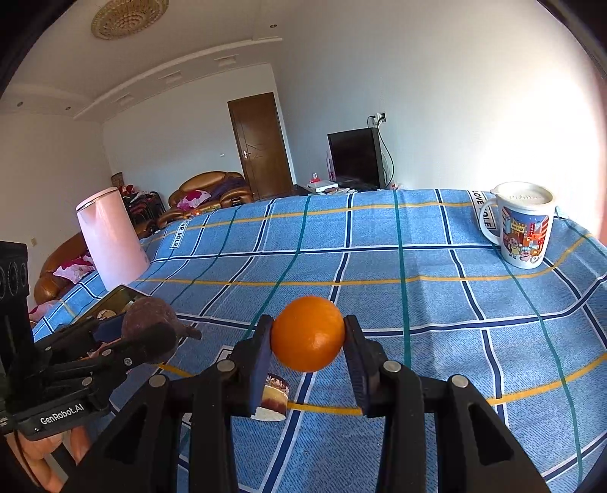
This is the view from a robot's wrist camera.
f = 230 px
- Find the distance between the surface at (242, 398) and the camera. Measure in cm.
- around 6.5 centimetres
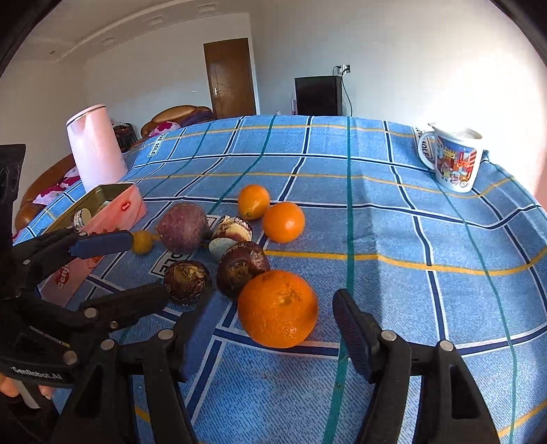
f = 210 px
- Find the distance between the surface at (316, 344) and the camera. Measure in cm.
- around 11.0 centimetres
